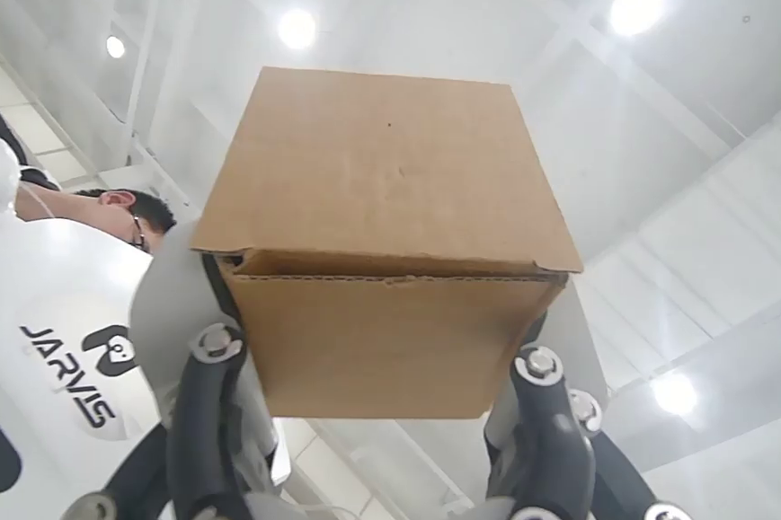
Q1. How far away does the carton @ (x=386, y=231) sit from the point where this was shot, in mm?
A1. roughly 94mm

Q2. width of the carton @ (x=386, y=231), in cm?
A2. roughly 8.2cm

